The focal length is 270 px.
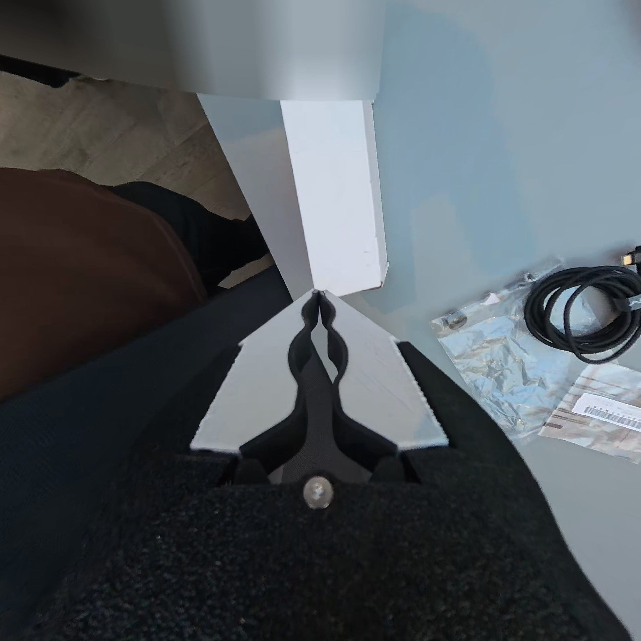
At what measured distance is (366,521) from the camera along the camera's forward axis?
0.048m

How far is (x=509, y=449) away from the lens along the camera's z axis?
0.064 meters

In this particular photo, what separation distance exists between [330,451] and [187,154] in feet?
4.095

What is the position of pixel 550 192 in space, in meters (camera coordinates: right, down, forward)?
(0.202, -0.113, 0.236)

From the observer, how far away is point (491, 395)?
312mm

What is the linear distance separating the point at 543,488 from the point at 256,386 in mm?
440

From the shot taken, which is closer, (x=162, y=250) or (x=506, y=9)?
(x=506, y=9)

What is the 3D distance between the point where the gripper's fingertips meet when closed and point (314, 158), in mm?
95

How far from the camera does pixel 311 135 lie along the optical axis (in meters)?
0.171

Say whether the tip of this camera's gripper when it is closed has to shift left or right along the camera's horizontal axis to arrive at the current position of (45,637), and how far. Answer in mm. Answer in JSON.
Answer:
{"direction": "left", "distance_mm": 39}

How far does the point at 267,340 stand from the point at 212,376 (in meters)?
0.023

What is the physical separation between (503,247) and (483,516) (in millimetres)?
277

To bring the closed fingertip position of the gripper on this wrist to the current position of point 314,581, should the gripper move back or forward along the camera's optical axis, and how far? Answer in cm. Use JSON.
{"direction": "back", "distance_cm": 11.2}

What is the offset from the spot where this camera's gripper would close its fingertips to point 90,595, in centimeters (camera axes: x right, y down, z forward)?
(-3.3, 5.4, -11.3)

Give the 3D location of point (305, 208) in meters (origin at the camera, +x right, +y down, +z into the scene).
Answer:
(-0.010, -0.078, 0.187)

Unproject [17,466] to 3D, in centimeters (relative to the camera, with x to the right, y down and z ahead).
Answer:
(-18.6, 9.0, 16.5)

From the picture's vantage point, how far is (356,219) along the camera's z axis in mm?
185

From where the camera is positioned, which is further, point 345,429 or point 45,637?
point 345,429

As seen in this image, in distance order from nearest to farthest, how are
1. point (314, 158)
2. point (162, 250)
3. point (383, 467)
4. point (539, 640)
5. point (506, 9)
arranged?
point (539, 640), point (383, 467), point (314, 158), point (506, 9), point (162, 250)

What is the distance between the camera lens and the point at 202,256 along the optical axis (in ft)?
1.523

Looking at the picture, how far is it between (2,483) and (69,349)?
94mm

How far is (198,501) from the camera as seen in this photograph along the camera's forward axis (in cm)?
5.0

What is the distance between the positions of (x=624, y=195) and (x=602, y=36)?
11.6cm

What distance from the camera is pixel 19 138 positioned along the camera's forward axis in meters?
1.313

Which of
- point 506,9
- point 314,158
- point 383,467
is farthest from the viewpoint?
point 506,9

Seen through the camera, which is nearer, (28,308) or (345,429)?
(345,429)

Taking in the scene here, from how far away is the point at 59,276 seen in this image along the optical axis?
233mm
